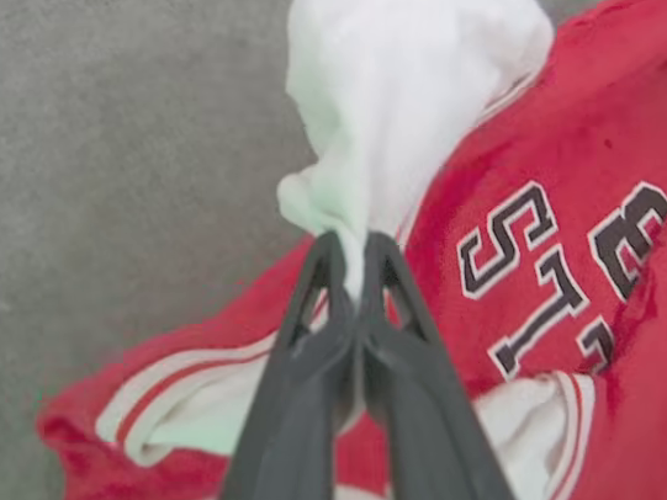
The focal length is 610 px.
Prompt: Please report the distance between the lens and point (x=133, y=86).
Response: Depth: 226 millimetres.

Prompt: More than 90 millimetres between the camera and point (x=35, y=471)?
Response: yes

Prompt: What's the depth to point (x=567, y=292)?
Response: About 267 millimetres from the camera.

